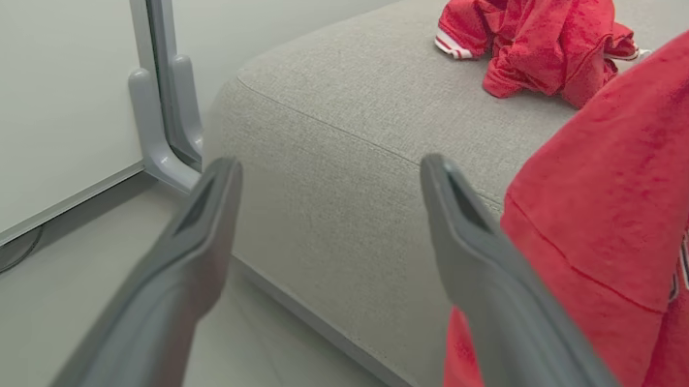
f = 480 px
How far is the spot at pixel (202,290) from where the picture was taken (centimetres)? Just the number.

8.5

Which lies at the greater depth: the spot at pixel (467,255) or the spot at pixel (503,65)?

spot at pixel (503,65)

Estimate depth: the spot at pixel (656,234). Measure in centimetres. Just the number.

18.3

i need the depth for the spot at pixel (450,112)
Measure in centimetres. Just the number.

42.4

What's the depth to the spot at pixel (23,262) (centimetres)? Just the number.

73.0

How distant is the spot at pixel (450,112) from the spot at pixel (23,262) (centimetres)? Just the number.

68.4

Taking depth into account, what's the distance between the spot at pixel (467,255) and the spot at pixel (450,223) (centimetres)? Just the number.

0.8

